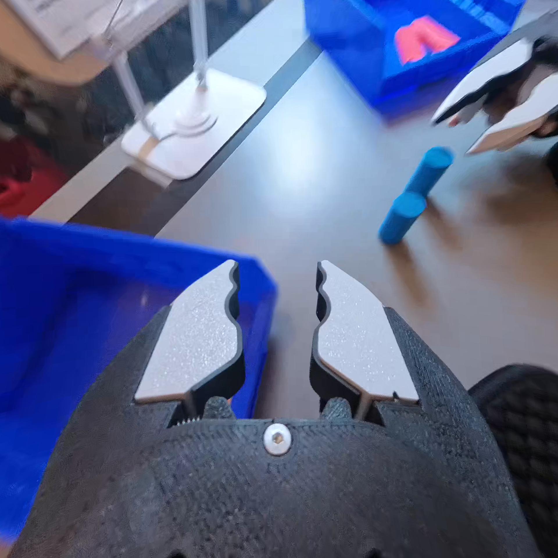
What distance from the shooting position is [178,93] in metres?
0.42

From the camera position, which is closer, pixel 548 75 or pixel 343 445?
pixel 343 445

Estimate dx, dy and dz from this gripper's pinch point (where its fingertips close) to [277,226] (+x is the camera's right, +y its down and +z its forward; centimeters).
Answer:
(-0.2, -6.2, 17.5)

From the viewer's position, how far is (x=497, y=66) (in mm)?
235

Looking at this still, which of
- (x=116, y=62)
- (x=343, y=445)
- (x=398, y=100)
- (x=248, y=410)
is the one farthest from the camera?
(x=398, y=100)

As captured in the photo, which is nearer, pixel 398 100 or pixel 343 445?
pixel 343 445

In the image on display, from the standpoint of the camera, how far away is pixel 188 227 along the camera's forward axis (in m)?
0.33

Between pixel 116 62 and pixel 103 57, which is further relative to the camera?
pixel 116 62

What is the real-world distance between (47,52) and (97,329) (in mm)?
274

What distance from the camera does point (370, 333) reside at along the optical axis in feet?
0.27

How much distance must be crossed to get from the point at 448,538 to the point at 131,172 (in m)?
0.48

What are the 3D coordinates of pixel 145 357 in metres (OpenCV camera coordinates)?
(-0.041, 0.024, 0.071)

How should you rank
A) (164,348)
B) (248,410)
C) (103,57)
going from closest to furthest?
(164,348), (248,410), (103,57)

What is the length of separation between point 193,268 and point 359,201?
0.24m

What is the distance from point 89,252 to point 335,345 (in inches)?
11.59

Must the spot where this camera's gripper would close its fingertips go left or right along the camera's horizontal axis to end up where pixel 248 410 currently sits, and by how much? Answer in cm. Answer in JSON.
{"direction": "left", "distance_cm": 2.6}

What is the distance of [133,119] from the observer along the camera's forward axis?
1465 mm

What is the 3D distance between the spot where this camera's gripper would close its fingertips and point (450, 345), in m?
0.23

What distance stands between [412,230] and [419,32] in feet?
1.28

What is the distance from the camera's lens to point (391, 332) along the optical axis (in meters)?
0.08

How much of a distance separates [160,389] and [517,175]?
462mm

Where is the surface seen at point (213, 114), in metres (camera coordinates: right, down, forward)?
(-0.110, -0.276, 0.393)

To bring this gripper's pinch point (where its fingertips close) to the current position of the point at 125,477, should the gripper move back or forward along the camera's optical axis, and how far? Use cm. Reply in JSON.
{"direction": "back", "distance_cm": 10.0}

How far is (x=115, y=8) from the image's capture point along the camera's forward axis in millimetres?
222

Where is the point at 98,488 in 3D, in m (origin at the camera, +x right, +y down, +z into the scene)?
(-0.033, 0.038, 0.043)

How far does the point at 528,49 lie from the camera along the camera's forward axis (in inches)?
8.85

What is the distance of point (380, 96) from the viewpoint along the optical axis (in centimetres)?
35.0
